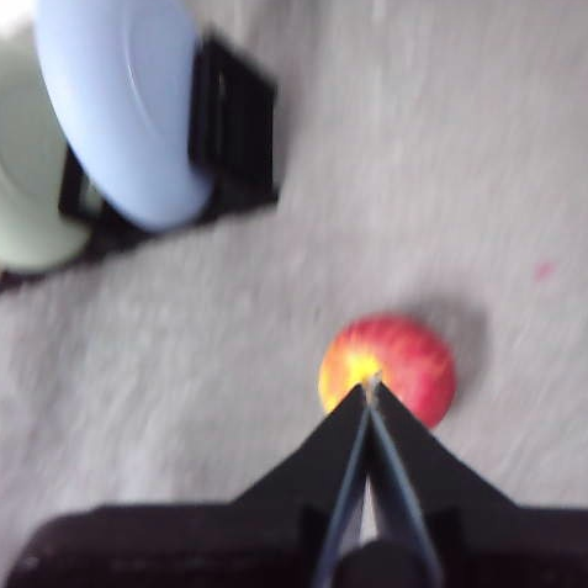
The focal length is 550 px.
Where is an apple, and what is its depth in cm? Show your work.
Position in the image: (393, 364)
Opposite edges: (323, 356), (456, 377)
Span in pixels = √((456 − 323)² + (377 − 356)²) = 135 px
True span ≈ 7.4 cm
Distance = focal length × true span / span in pixels = 550 × 7.4 / 135 = 30.1 cm
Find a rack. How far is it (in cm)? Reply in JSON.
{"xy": [233, 120], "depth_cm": 42.4}
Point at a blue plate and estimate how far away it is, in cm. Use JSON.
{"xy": [122, 107], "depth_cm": 32.0}
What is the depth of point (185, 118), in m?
0.389
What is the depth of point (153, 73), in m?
0.353
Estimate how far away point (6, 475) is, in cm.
53.7
